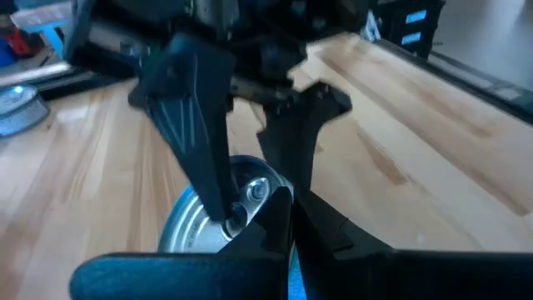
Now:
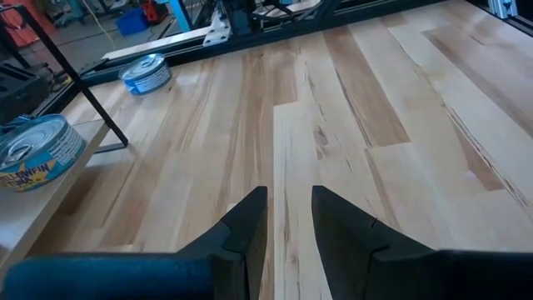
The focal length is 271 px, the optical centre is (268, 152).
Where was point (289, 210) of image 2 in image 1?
hidden
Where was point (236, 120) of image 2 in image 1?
[139, 154]
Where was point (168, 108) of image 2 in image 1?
[48, 150]
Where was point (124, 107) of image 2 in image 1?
out of view
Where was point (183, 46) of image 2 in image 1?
[62, 75]
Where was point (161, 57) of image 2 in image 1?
[31, 90]
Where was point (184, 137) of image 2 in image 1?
[73, 183]
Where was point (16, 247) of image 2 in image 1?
out of view
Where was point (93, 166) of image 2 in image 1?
out of view
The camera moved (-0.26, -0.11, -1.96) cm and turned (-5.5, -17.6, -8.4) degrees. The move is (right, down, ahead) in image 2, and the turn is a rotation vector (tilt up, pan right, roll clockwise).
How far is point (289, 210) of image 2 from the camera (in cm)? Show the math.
In image 1: hidden, so can't triangulate
Depth by eye ~ 23.1 cm
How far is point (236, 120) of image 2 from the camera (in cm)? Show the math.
In image 1: (139, 154)
Lens distortion: small
Corrected for the turn = (139, 154) rotated by (5.5, 17.6, 8.4) degrees = (233, 117)
Disparity in x = 233 - 236 = -3 px, too small to triangulate
Depth by eye ~ 34.6 cm
